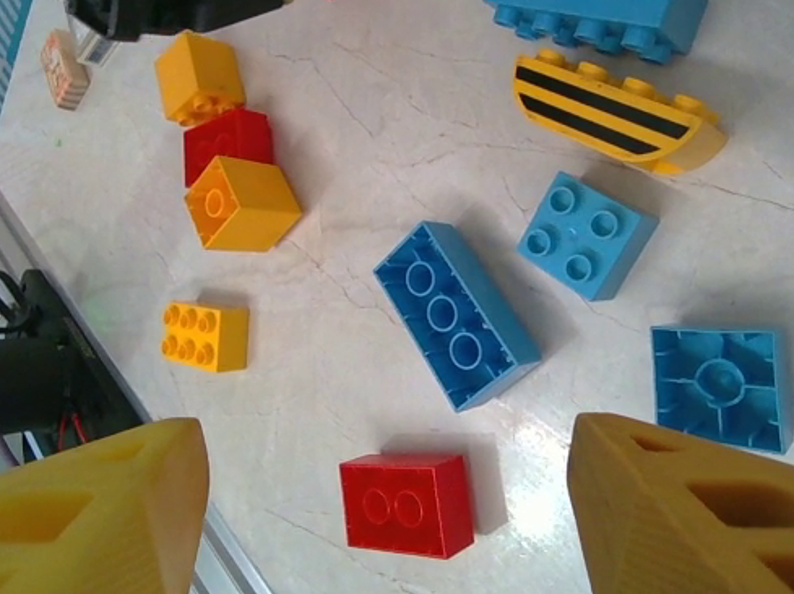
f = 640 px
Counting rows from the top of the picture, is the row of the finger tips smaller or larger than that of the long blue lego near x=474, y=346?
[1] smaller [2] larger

2

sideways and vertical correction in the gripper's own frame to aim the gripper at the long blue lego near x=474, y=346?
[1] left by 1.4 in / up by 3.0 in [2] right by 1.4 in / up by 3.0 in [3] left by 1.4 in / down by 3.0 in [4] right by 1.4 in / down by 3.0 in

4

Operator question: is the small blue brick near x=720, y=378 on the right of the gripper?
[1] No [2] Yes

2

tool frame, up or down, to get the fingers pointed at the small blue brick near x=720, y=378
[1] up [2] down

2

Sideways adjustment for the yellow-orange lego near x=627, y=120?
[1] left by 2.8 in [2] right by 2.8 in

2

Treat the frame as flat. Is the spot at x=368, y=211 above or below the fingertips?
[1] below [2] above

2

